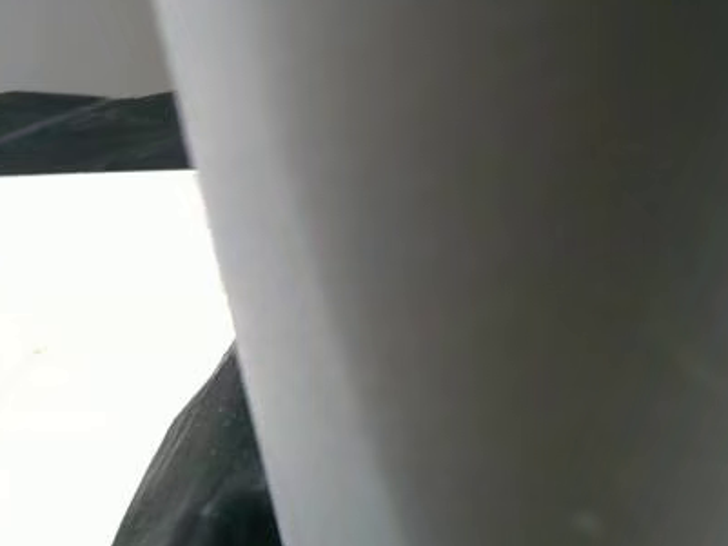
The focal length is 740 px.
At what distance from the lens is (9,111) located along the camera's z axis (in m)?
0.859

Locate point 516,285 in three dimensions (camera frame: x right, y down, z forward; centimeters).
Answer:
(1.0, 0.1, 5.0)

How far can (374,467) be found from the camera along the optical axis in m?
0.062

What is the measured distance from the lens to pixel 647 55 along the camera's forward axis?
4.1 centimetres

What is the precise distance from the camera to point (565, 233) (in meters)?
0.047

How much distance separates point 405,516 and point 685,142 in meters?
0.038

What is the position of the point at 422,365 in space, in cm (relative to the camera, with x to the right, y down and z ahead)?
(0.4, 0.7, 5.6)

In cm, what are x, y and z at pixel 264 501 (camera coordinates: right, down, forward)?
(-0.8, 1.9, 6.6)

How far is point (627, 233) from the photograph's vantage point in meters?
0.046

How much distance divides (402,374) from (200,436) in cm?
2.2

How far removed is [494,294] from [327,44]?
20mm

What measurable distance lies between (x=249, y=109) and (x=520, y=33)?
2.3 centimetres

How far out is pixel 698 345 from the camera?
49 mm

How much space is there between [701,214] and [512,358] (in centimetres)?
1.6

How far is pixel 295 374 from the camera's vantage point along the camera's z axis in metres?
0.064

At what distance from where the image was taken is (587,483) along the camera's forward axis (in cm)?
5.6

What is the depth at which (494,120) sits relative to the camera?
4.5 cm
